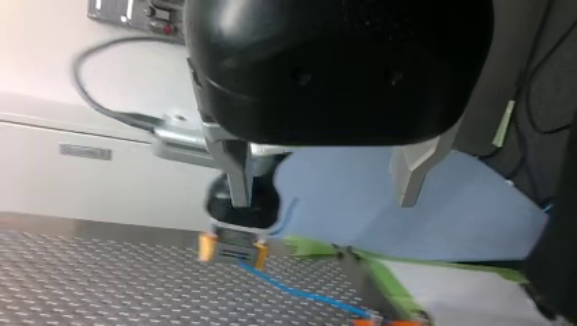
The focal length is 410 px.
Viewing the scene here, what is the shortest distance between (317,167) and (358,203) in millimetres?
159

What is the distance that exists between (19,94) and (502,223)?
126.1cm

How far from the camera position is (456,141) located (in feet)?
3.97

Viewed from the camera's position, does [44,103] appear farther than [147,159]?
Yes

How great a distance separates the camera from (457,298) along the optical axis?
620mm

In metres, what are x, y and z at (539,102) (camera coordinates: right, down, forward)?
(0.602, -0.180, 1.014)

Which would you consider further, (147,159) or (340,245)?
(147,159)

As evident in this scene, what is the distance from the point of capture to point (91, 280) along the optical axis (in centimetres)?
46.5

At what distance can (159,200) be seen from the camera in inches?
42.71

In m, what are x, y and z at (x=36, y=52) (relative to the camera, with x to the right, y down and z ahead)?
(-0.691, -0.333, 1.113)

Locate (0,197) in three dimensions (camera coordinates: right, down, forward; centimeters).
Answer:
(-70.4, 5.2, 99.6)

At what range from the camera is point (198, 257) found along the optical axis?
1.851 ft

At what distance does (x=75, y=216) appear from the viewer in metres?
1.05

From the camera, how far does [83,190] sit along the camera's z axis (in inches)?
40.62

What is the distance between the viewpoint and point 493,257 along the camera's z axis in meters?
0.79

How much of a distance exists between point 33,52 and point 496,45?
123.4 cm

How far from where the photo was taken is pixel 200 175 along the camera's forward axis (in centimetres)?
108.8

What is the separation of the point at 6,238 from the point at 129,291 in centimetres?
19.0

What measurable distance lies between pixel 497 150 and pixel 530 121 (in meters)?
0.12

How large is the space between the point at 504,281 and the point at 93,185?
0.93 metres

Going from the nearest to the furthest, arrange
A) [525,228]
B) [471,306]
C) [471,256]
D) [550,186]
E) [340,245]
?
[471,306] → [340,245] → [471,256] → [525,228] → [550,186]

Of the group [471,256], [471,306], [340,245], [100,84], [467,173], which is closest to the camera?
[471,306]
